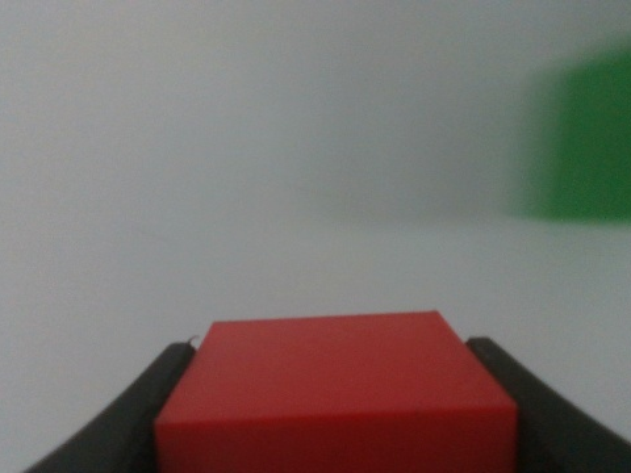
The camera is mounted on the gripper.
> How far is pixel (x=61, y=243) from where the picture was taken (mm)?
Estimated at 205 mm.
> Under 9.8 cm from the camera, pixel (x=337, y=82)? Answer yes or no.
no
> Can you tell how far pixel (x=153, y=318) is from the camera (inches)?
Depth: 8.2 in.
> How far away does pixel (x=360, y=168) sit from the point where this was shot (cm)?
Maybe 20.8 cm.
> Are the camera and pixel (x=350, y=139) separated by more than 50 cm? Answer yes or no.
no
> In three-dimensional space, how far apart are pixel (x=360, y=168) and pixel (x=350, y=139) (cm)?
I get 1.1 cm.
